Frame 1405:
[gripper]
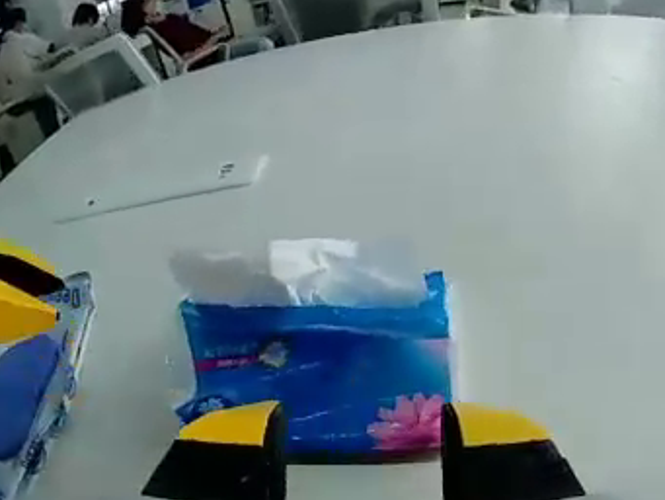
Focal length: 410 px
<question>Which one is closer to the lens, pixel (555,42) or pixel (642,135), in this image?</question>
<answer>pixel (642,135)</answer>
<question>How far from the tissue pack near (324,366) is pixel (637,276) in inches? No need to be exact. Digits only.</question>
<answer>8</answer>
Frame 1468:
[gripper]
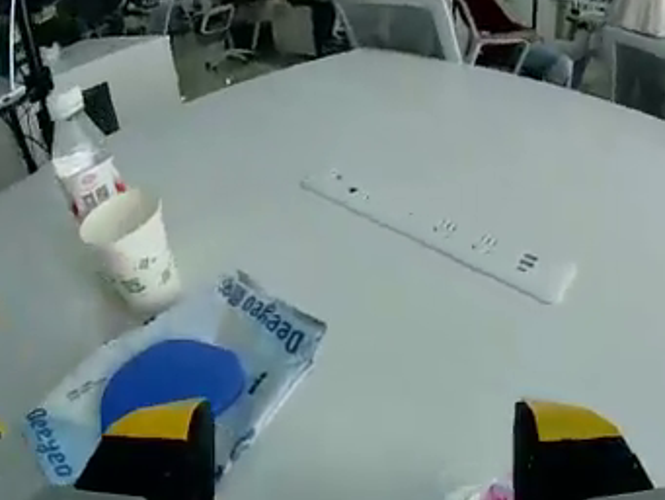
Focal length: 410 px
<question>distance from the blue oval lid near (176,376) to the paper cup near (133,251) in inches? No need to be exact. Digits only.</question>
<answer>4</answer>
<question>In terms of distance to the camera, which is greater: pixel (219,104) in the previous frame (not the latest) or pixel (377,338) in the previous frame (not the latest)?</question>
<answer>pixel (219,104) in the previous frame (not the latest)</answer>
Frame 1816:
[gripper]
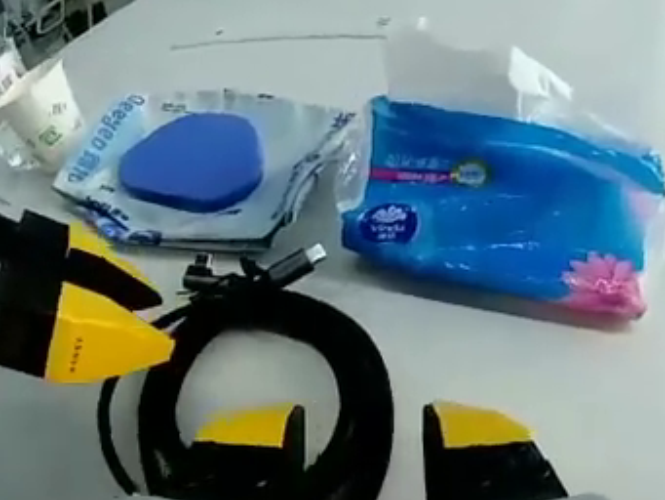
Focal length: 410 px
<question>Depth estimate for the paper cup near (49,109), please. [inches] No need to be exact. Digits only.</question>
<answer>10</answer>
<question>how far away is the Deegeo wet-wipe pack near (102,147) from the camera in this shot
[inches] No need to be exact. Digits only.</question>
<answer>11</answer>
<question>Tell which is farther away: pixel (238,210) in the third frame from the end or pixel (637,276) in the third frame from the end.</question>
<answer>pixel (238,210) in the third frame from the end</answer>
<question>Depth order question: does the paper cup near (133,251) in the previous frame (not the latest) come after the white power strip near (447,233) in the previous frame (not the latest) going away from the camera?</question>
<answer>No.</answer>
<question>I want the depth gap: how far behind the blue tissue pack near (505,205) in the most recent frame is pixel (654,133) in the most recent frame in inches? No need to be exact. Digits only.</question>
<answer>2</answer>
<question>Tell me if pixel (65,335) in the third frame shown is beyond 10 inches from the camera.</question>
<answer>No.</answer>
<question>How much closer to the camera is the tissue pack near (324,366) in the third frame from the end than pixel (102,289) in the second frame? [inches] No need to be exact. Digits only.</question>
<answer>7</answer>
